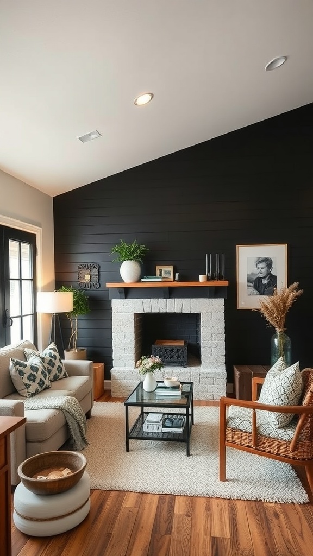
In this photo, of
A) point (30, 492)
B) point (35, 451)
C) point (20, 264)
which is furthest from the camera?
point (20, 264)

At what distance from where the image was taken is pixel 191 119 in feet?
13.2

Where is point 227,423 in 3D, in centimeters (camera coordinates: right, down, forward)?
(53, 109, 262)

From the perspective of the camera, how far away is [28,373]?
10.1 feet

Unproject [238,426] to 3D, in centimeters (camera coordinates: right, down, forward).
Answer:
(60, 109, 257)

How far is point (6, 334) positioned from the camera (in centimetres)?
386

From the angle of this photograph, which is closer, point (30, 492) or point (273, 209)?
point (30, 492)

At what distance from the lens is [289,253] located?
4.54m

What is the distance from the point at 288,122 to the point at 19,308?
414 centimetres

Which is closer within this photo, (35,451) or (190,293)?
(35,451)

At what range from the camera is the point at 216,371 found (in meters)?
4.39

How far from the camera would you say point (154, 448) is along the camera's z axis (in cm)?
307

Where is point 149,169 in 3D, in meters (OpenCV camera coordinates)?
(-0.10, -1.49, 4.83)

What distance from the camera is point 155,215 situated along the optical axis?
15.8 ft

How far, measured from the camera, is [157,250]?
480 cm

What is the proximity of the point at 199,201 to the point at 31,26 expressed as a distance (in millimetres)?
2966

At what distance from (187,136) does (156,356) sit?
9.33 feet

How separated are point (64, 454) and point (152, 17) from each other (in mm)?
2990

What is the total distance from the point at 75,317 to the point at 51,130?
8.06 ft

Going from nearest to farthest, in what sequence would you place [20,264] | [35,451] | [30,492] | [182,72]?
1. [30,492]
2. [35,451]
3. [182,72]
4. [20,264]

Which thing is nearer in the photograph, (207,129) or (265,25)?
(265,25)

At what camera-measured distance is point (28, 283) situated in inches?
175

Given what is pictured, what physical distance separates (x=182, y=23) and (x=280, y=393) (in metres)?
2.74
